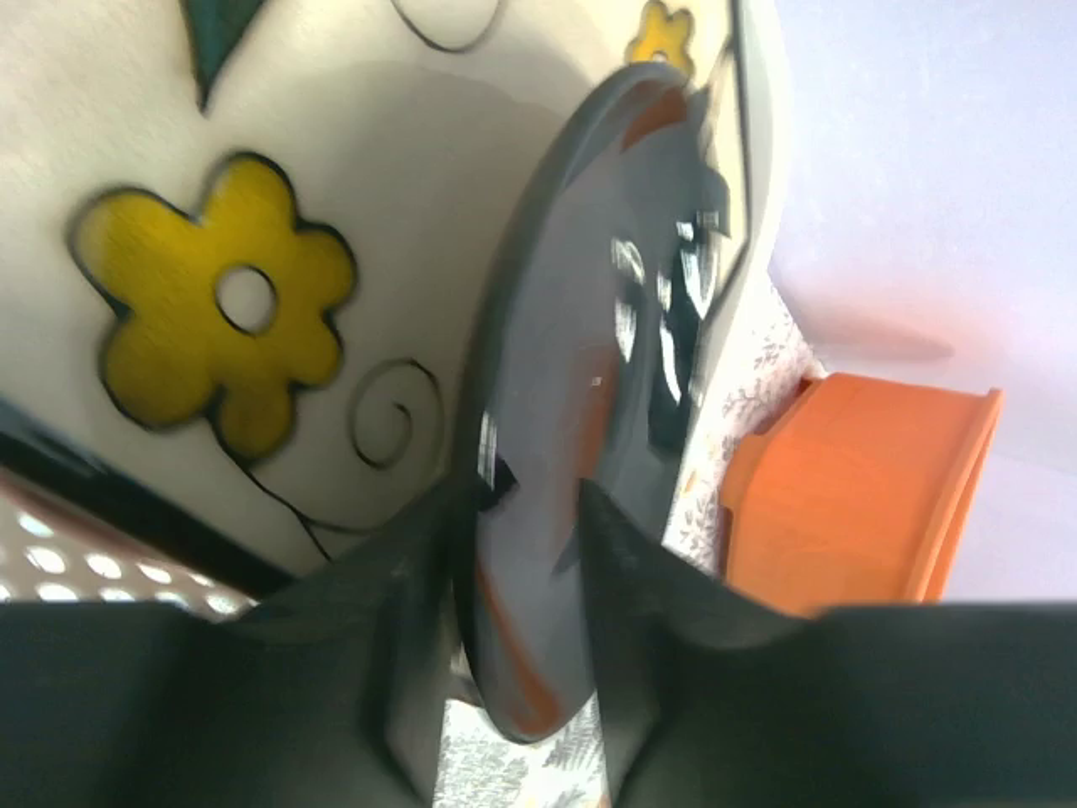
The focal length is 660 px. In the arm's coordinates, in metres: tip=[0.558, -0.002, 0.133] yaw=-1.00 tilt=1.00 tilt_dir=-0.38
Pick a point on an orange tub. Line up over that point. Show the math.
Orange tub: pixel (850, 497)
Spot straight below the gripper: (519, 489)
Gap right in the image ≈ 0.406 m
Gap up in the image ≈ -0.175 m
Image right, in the arm's axes = (cos(yaw), sin(yaw)) = (cos(-1.00), sin(-1.00)) = (0.540, -0.841)
Image up, in the arm's axes = (-sin(yaw), cos(yaw)) = (0.841, 0.540)
Move = gap right × image right + gap up × image up = 0.406 × (0.540, -0.841) + (-0.175) × (0.841, 0.540) = (0.072, -0.436) m
Goal = tip + move = (0.558, -0.002) + (0.072, -0.436) = (0.630, -0.438) m
Length of the move = √(0.072² + (-0.436)²) = 0.442 m
Already lined up (within 0.02 m)? 0.442 ≥ 0.02, so no
